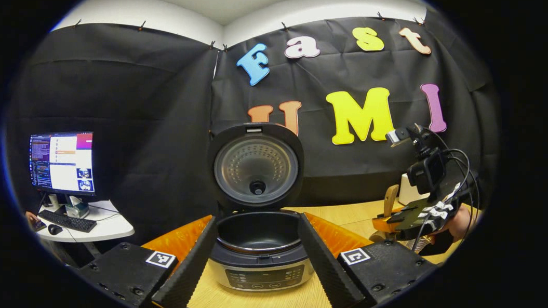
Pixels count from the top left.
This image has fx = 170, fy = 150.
quick check: the rice cooker at column 260, row 263 or the surface at column 313, row 96 closer to cam?
Answer: the rice cooker at column 260, row 263
Depth reading at the surface at column 231, row 176?
Answer: 37.7 centimetres
Tell me how far into the scene the surface at column 263, row 45 sits, measured from the camera.
Answer: 89.8 centimetres
Which one's further back, the surface at column 360, row 134 or the surface at column 239, row 125?
Answer: the surface at column 360, row 134
